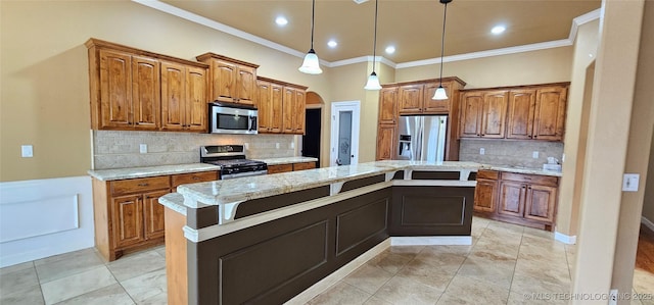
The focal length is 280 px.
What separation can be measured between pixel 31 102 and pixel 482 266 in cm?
497

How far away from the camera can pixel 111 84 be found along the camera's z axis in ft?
9.87

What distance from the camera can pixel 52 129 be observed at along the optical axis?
2.93 meters

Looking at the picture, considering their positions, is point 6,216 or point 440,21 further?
point 440,21

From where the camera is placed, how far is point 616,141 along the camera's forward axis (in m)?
1.69

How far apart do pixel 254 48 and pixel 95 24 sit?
2.19 m

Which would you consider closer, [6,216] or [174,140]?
[6,216]

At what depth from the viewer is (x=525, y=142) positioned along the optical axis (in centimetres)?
476

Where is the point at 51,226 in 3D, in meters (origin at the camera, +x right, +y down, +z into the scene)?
(-2.95, 0.80, 2.96)

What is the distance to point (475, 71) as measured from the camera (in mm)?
5207

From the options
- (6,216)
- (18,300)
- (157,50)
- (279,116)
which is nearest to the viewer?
(18,300)

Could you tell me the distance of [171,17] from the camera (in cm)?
372

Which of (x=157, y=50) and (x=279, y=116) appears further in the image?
(x=279, y=116)

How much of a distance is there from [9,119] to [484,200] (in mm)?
6193

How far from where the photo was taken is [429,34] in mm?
4277

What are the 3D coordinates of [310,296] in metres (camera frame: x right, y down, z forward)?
(-0.14, 1.20, 2.29)

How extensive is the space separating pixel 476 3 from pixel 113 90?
4256 millimetres

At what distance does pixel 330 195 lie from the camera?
2357mm

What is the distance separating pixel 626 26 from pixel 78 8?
4.78m

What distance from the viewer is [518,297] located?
2393 mm

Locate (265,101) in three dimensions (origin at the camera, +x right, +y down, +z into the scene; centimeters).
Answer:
(-104, -86, 464)

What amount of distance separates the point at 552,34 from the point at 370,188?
12.5ft

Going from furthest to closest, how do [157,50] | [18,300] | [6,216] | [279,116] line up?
[279,116] > [157,50] > [6,216] > [18,300]
